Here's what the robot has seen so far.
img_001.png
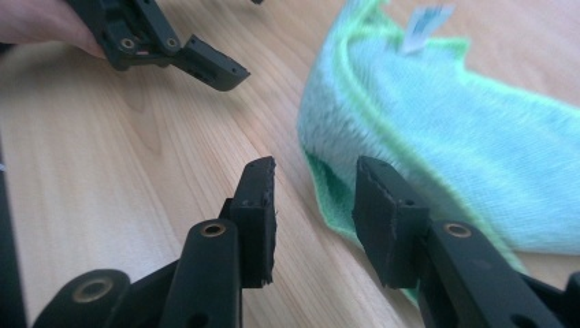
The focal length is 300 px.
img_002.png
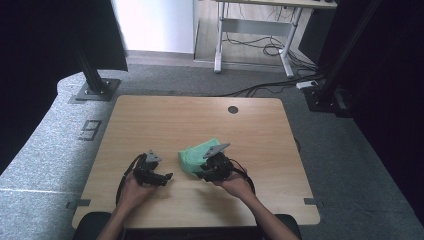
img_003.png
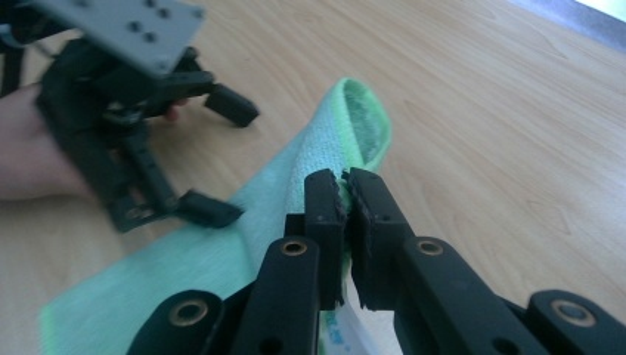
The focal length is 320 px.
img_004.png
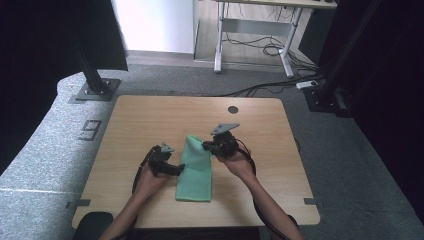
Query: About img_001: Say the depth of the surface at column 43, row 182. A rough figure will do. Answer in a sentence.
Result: Along the camera's viewing axis, the surface at column 43, row 182 is 20 centimetres out.
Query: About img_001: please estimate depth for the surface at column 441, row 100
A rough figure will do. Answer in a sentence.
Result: The image puts the surface at column 441, row 100 at a depth of 16 centimetres.
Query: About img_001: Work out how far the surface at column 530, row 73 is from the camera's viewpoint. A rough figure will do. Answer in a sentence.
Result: Measured from the camera, the surface at column 530, row 73 is 20 centimetres away.
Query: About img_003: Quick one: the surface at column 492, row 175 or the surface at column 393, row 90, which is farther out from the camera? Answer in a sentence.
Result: In terms of distance to the camera, between the surface at column 393, row 90 and the surface at column 492, row 175 the larger belongs to the surface at column 393, row 90.
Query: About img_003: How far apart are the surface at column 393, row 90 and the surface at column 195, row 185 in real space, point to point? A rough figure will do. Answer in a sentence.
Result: As the crow flies, the surface at column 393, row 90 to the surface at column 195, row 185 is 19 centimetres.
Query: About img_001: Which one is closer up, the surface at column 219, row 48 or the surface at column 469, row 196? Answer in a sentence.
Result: Between the surface at column 219, row 48 and the surface at column 469, row 196, the one that comes first in depth is the surface at column 469, row 196.
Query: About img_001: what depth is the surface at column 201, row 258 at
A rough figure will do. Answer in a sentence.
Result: The surface at column 201, row 258 appears at a camera distance of 6 centimetres.
